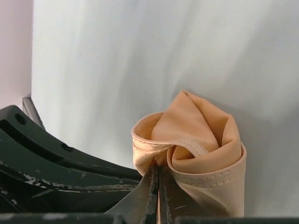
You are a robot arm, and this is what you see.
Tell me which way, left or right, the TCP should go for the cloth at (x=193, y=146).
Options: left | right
right

